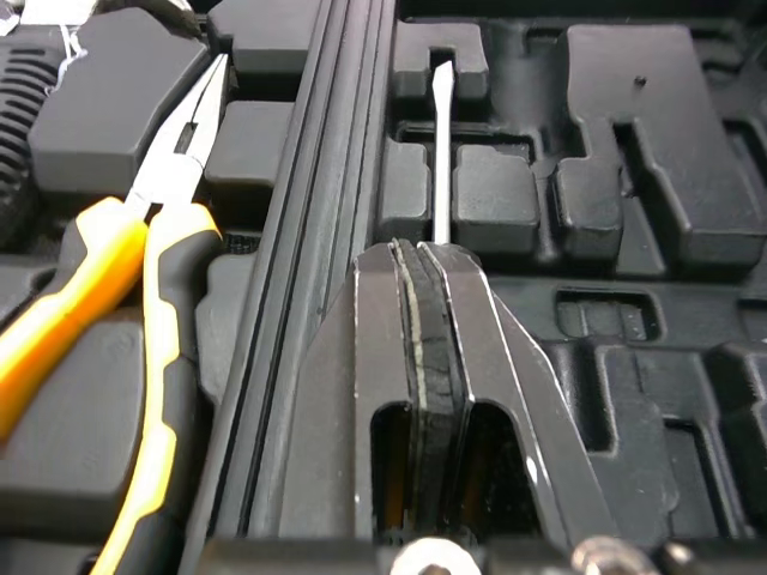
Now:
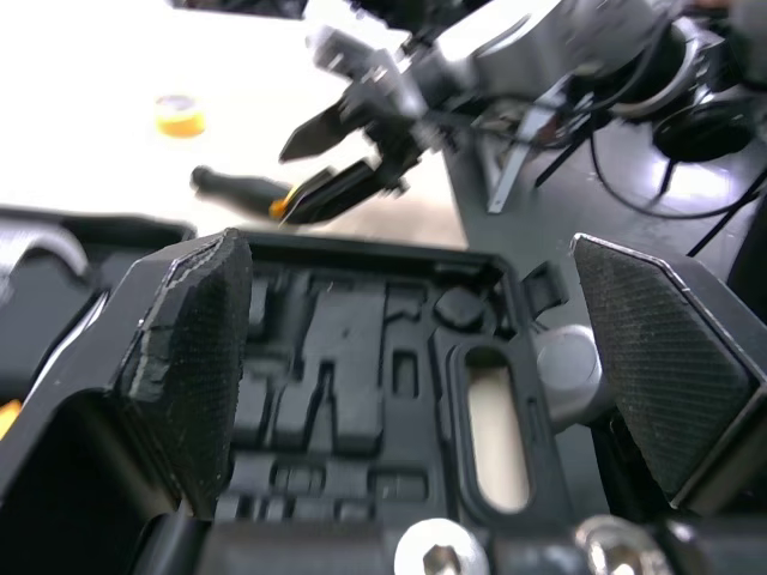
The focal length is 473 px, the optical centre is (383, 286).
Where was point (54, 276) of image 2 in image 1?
[147, 22]
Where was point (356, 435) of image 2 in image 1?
[725, 231]
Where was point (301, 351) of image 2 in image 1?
[564, 114]
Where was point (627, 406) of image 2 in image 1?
on the gripper
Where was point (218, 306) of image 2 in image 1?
on the gripper
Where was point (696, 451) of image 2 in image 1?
on the gripper
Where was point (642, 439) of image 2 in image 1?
on the gripper
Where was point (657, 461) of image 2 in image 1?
on the gripper
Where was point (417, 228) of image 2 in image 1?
out of view
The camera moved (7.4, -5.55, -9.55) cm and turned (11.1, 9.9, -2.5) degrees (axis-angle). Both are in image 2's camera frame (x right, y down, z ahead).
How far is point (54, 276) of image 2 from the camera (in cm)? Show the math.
In image 1: (147, 22)
Lens distortion: small
Corrected for the turn = (147, 22) rotated by (-11.1, -9.9, 2.5) degrees = (73, 100)
Parallax in y = 100 − 276 = -176 px
Pixels from centre = 100 − 286 = -186 px
Depth = (focal length × move down − pixels from centre × move ahead) / parallax = (473 × (-5.55) − (-186) × (-9.55)) / (-176) = (-2625.15 − 1776.3) / (-176) = -4401.45 / (-176) = 25.0 cm
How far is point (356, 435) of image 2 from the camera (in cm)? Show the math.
In image 1: (725, 231)
Lens distortion: small
Corrected for the turn = (725, 231) rotated by (-11.1, -9.9, 2.5) degrees = (613, 336)
Parallax in x = 613 − 356 = 257 px
Pixels from centre = 613 − 383 = 230 px
Depth = (focal length × move right − pixels from centre × move ahead) / parallax = (473 × 7.4 − 230 × (-9.55)) / 257 = (3500.2 − (-2196.5)) / 257 = 5696.7 / 257 = 22.2 cm
